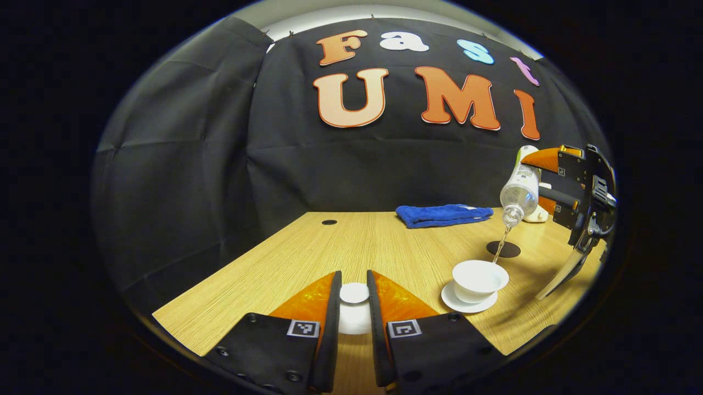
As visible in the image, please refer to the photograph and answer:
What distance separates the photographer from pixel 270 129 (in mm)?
595

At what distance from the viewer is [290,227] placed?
0.56 meters

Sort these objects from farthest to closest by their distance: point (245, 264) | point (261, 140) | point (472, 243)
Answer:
point (261, 140) > point (472, 243) > point (245, 264)

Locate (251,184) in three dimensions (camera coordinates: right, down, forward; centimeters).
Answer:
(-40.6, -7.8, 62.2)

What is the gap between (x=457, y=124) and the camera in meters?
0.53

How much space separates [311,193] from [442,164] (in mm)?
539

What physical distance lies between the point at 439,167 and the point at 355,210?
0.39 meters

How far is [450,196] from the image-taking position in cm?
63.2

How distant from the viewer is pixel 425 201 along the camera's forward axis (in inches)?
25.95

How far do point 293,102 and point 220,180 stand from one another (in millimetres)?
444

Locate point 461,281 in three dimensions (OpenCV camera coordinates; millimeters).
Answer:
(135, 113, 166)

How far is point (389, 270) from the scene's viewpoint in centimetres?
30.5

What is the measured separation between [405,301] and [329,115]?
2.246 feet

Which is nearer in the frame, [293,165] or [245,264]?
[245,264]

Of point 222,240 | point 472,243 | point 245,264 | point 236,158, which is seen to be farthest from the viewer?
point 236,158

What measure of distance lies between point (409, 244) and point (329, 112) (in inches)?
23.16

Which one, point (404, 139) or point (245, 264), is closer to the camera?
point (245, 264)

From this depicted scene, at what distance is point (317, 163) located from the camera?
66.1 centimetres

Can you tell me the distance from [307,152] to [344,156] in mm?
147

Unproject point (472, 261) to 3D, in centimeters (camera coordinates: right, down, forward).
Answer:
(17.7, 10.2, 20.0)

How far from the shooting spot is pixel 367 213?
705mm

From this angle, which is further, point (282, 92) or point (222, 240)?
point (282, 92)

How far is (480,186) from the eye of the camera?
1.930 ft
